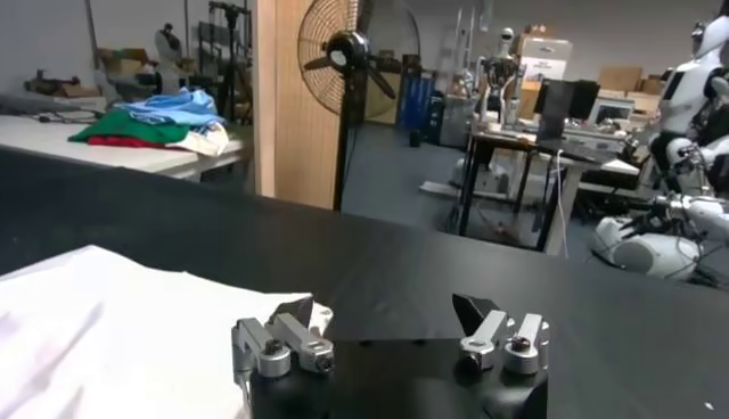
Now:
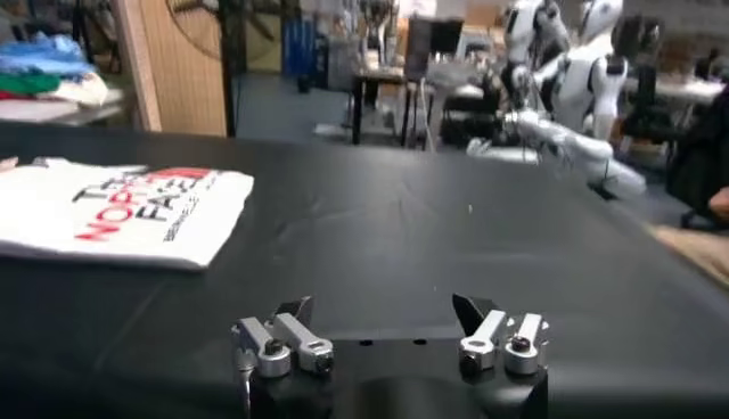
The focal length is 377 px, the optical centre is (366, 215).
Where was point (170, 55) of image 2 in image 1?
[294, 108]
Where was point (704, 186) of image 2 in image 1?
out of view
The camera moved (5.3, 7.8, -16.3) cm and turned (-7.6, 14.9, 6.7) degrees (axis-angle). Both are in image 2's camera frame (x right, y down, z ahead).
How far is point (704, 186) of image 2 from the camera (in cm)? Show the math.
In image 1: out of view, so can't triangulate
Depth by eye ≈ 178.7 cm
